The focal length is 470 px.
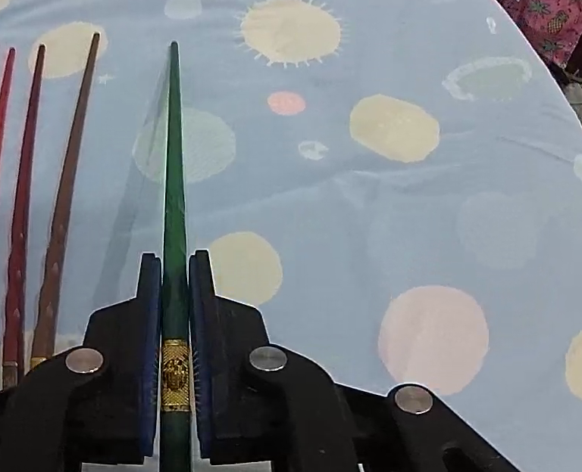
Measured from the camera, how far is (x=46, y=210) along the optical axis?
0.193m

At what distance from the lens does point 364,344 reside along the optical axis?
17.8 centimetres

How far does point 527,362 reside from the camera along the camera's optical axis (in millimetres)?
177

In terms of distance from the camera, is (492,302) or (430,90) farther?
(430,90)

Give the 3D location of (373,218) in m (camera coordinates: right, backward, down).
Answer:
(0.036, -0.205, -0.007)

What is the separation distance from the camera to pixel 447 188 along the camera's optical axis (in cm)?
21.7

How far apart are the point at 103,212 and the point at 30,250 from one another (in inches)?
1.48

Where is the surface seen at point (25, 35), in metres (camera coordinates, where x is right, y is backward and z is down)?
(-0.173, -0.254, -0.131)

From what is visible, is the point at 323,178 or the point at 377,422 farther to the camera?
the point at 323,178

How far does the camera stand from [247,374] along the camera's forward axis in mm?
74

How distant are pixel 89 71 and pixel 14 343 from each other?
16.1 centimetres

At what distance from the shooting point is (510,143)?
0.234m

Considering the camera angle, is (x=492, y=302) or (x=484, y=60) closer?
(x=492, y=302)

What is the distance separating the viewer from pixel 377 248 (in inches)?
7.80

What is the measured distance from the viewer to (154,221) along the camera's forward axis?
0.646 ft

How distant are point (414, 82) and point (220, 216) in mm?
138

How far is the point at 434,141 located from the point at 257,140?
0.091 m

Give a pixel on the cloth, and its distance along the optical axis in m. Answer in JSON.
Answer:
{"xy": [123, 175], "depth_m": 0.207}
